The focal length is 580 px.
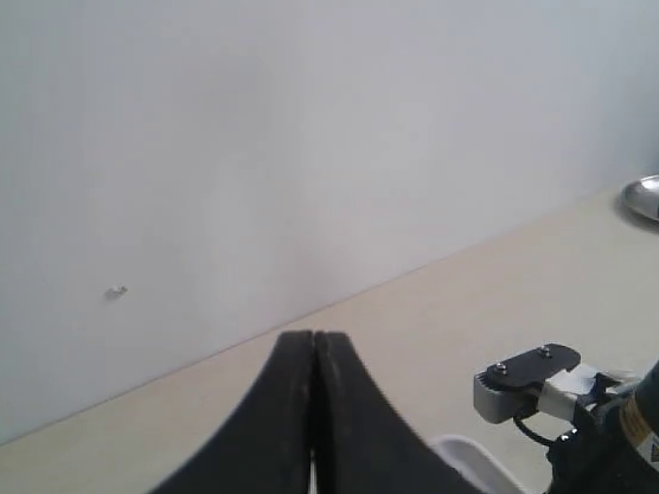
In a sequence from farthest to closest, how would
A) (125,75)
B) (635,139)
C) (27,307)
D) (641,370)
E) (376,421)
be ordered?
1. (635,139)
2. (641,370)
3. (27,307)
4. (125,75)
5. (376,421)

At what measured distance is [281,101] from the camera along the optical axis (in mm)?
605

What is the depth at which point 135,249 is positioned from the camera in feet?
1.948

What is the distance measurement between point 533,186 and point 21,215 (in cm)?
68.3

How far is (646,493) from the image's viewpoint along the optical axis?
296mm

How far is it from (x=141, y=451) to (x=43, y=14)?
1.354ft

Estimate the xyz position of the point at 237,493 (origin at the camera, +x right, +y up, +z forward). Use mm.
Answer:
(-10, -27, 66)

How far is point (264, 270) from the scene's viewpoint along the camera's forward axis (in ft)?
2.275

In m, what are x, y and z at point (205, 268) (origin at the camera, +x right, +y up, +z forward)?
(-0.138, -0.024, 0.649)

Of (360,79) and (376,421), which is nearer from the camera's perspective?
(376,421)

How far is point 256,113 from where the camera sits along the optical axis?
1.959 feet

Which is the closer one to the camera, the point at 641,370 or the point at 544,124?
the point at 641,370

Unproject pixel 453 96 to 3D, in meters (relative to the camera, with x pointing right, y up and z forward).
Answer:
(0.154, 0.187, 0.724)

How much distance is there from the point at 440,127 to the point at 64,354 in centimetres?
50.6

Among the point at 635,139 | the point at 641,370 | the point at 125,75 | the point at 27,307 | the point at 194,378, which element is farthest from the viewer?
the point at 635,139

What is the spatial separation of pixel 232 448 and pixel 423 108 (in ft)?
2.212

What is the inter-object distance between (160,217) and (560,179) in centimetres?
61.2

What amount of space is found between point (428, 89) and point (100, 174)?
390 millimetres

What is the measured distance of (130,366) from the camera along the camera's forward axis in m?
0.654

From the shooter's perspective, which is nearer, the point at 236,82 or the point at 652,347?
the point at 236,82

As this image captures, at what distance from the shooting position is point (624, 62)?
2.818 feet

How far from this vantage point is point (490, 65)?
2.406ft

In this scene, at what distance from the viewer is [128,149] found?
545mm
